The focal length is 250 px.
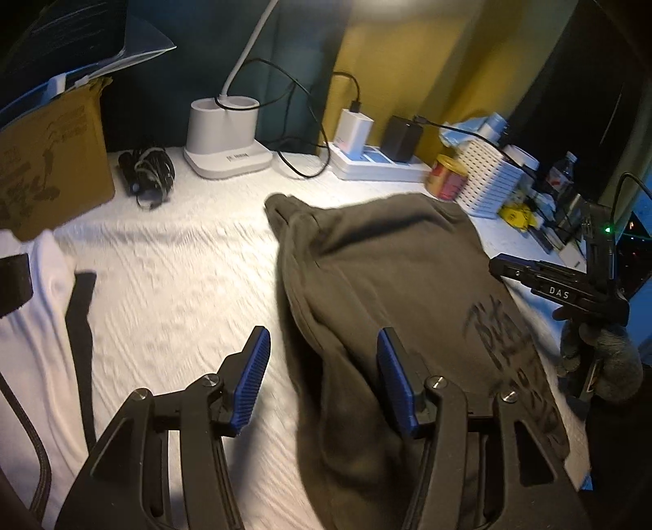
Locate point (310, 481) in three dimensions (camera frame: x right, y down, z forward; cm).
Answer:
(-0.8, 11.7, 10.2)

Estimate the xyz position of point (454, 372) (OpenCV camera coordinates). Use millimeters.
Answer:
(97, 75, 155)

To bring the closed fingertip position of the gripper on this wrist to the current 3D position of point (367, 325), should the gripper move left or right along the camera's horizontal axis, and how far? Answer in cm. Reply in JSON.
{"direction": "right", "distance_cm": 2.7}

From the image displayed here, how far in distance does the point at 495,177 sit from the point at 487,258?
0.500 feet

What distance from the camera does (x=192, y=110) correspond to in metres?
0.21

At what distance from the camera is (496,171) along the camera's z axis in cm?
29.6

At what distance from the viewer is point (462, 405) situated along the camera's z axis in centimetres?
6.2

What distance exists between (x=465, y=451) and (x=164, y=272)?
0.20 metres

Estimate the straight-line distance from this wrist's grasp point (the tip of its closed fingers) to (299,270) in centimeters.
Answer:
5.4

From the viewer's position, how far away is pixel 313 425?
0.410ft

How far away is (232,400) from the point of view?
0.07 meters

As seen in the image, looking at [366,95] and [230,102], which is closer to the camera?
[230,102]

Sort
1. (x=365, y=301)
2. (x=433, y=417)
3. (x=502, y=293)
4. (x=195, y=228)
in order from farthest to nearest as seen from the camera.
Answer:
1. (x=502, y=293)
2. (x=195, y=228)
3. (x=365, y=301)
4. (x=433, y=417)

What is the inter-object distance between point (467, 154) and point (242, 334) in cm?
41.8

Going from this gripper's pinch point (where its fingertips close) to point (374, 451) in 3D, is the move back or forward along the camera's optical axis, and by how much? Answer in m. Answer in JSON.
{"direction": "back", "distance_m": 0.022}

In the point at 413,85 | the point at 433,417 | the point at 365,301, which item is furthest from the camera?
the point at 413,85

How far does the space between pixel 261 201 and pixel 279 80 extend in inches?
6.83

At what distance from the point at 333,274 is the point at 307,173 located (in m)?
0.18

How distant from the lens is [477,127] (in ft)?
1.00

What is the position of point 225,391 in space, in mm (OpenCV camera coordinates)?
(-33, 41, 73)

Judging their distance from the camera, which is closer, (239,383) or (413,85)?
(239,383)

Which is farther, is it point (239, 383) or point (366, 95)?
point (366, 95)

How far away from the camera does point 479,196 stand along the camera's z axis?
13.21 inches

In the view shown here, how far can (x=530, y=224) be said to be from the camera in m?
0.40

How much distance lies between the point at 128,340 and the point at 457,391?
7.05 inches

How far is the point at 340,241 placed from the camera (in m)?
0.20

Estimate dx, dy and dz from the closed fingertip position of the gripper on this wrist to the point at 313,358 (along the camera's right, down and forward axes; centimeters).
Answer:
(-0.7, 2.1, 2.2)
